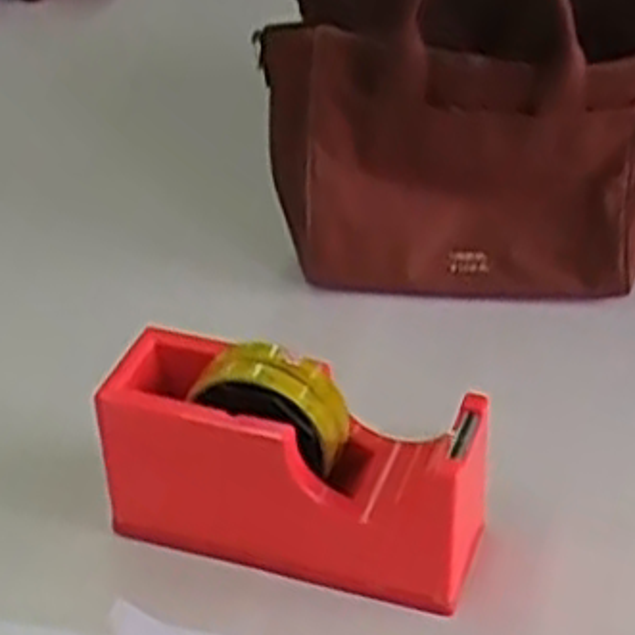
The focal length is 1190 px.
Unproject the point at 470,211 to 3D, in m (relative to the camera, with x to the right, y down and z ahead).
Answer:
(0.109, -0.074, 0.854)

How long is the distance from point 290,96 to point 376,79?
0.070m

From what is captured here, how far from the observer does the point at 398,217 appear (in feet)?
2.859

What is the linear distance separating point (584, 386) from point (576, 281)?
0.294ft

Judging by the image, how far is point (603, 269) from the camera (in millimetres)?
847

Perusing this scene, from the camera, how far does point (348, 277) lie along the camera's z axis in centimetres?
88.6

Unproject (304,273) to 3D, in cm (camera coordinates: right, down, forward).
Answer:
(-0.9, -3.2, 89.6)

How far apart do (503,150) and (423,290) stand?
11.9cm

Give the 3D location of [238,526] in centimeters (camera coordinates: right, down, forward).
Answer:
(-4.3, 11.4, 64.5)

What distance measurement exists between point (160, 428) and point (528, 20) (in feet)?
1.469

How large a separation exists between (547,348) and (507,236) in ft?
0.301

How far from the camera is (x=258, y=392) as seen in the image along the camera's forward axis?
0.618 meters

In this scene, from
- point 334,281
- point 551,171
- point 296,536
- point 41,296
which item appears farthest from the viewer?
point 41,296

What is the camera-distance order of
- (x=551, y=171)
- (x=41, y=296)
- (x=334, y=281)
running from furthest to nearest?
(x=41, y=296) > (x=334, y=281) > (x=551, y=171)

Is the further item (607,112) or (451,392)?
(451,392)

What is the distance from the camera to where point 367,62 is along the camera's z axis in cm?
85.7

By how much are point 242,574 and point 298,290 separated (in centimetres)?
29.1

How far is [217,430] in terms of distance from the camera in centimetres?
61.4

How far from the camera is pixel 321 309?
0.906 m

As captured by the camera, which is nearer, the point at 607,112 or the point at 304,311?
the point at 607,112

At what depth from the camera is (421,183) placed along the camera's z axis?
85.9 centimetres

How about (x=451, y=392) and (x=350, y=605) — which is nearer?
(x=350, y=605)

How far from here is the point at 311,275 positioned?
89.3 cm
